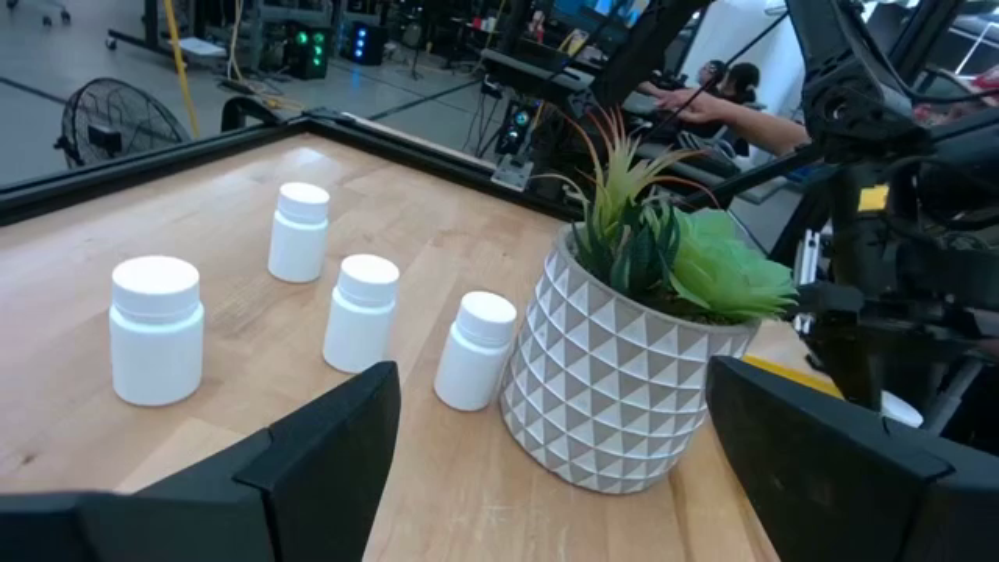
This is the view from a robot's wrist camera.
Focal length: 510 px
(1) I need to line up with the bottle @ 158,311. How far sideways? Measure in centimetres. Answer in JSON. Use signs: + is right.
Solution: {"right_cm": -17.4}
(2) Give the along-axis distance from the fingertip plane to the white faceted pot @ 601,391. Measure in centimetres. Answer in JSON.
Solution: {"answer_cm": 14.1}
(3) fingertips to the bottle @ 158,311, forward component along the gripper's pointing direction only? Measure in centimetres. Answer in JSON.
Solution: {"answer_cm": 12.2}
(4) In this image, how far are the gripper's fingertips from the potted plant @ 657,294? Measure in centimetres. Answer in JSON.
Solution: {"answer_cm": 16.7}
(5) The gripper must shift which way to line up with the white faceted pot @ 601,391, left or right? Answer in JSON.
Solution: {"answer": "right"}
